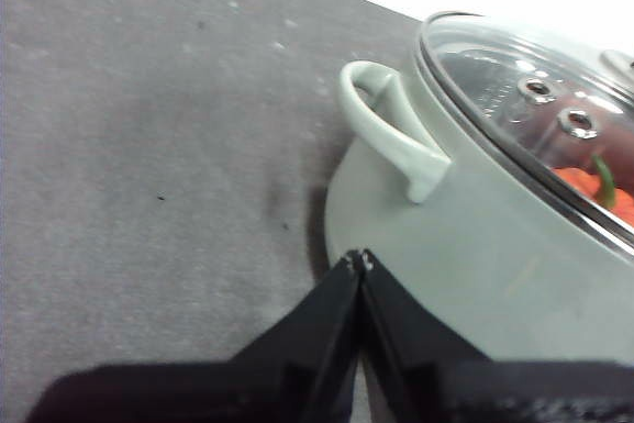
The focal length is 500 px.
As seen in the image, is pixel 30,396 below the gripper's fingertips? Yes.
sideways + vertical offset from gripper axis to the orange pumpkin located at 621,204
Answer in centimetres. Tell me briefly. Go 14.5 cm right and 4.5 cm down.
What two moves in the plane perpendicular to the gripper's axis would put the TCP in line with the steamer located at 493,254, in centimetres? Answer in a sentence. It's 5.1 cm right and 2.5 cm down in the gripper's frame.
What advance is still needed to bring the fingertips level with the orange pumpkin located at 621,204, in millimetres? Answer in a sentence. Only counting the approach direction, the orange pumpkin located at 621,204 is forward of the fingertip plane by 137 mm.
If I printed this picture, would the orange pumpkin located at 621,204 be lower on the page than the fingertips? No.
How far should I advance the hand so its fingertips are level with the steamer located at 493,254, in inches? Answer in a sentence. The forward offset of the steamer located at 493,254 from the gripper's fingertips along the gripper's axis is 1.9 in.
